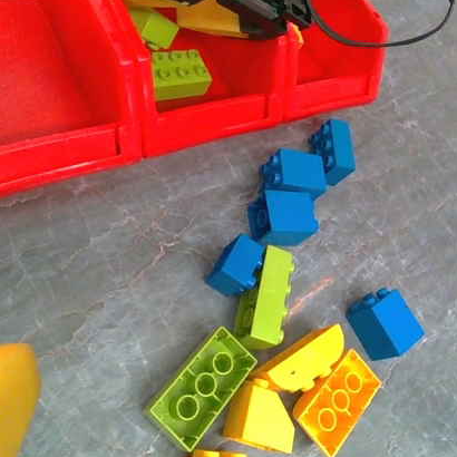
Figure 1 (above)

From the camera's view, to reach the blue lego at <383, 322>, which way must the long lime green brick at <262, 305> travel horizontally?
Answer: Right.
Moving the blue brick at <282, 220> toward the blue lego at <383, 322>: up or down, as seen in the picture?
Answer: Down.
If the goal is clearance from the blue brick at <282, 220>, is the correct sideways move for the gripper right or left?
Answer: Left.
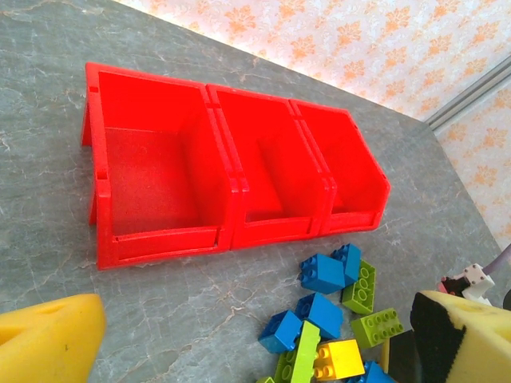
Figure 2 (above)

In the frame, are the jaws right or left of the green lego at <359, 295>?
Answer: Left.
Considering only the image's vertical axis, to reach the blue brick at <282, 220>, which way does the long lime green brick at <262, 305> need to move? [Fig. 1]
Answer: Up.
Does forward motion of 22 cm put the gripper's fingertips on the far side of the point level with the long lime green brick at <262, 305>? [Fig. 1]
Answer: Yep.
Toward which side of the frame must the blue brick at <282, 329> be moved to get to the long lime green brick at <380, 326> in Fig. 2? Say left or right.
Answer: Right.
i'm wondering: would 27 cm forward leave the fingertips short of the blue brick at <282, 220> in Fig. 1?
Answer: Nope.
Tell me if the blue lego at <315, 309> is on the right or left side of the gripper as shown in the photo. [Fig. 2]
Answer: Right.
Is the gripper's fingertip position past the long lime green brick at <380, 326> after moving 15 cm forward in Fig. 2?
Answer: Nope.
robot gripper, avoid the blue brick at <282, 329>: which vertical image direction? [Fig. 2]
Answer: Up.
